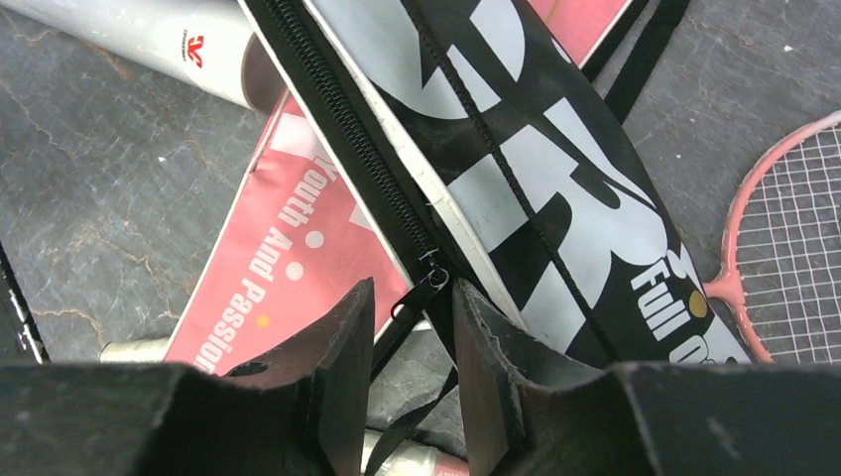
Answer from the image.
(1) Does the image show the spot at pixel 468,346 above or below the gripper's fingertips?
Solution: below
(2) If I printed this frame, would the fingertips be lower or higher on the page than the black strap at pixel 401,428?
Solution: higher
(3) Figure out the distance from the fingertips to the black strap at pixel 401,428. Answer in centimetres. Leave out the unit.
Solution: 16.3
